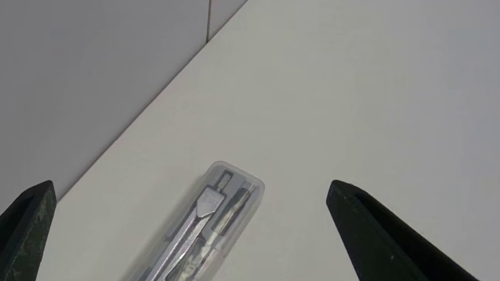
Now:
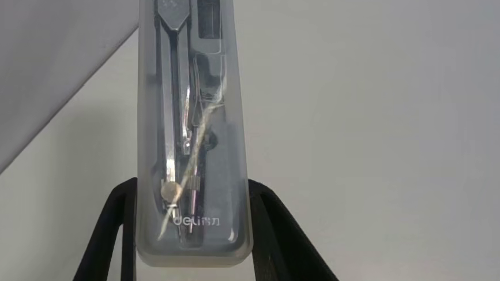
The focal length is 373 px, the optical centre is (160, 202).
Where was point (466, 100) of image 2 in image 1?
[487, 165]
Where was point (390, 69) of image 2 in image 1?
[404, 136]
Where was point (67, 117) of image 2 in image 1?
[79, 193]
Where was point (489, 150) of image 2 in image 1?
out of view
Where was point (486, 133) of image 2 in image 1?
out of view
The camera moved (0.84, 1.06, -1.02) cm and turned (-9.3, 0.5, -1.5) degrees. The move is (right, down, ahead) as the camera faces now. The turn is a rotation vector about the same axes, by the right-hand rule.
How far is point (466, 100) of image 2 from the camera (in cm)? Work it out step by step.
Same point in image 1: (487, 165)
Lens distortion: too large to triangulate
Depth: about 25.5 cm
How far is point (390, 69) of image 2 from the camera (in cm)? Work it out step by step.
Same point in image 1: (404, 136)
Lens distortion: small
With the camera's turn undone = (404, 136) rotated by (9.3, -0.5, 1.5) degrees = (412, 78)
Shift in x = 412 - 390 = 22 px
Pixels from centre = 412 - 160 = 252 px
Depth = (focal length * move right - pixels from centre * move ahead) / shift = (373 * 0.84 - 252 * (-1.02)) / 22 = (313.32 - (-257.04)) / 22 = 570.36 / 22 = 25.9 cm
